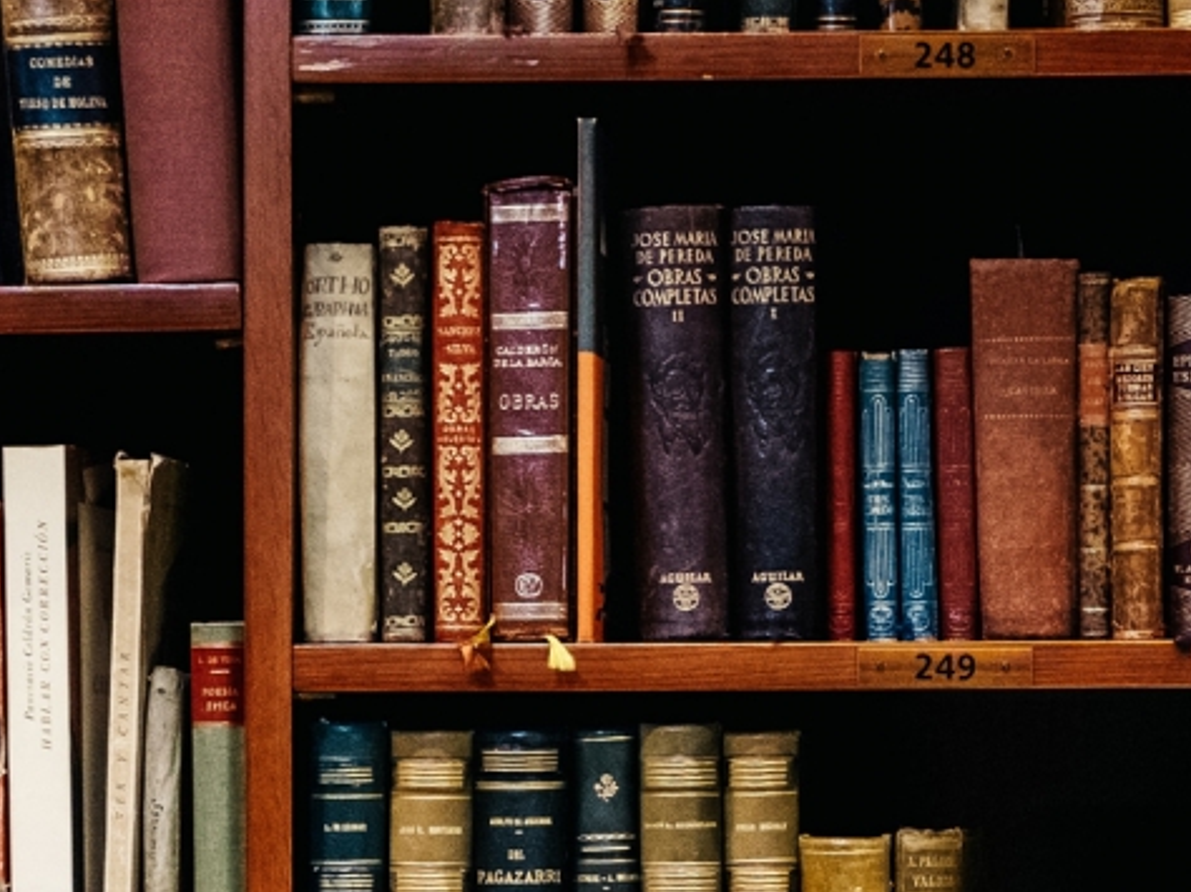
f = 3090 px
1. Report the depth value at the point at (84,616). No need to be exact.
approximately 130 cm
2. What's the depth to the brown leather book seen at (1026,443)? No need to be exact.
approximately 128 cm
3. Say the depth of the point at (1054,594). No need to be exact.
approximately 129 cm
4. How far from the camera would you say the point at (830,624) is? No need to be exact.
approximately 131 cm
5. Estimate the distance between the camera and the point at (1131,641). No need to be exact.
approximately 128 cm
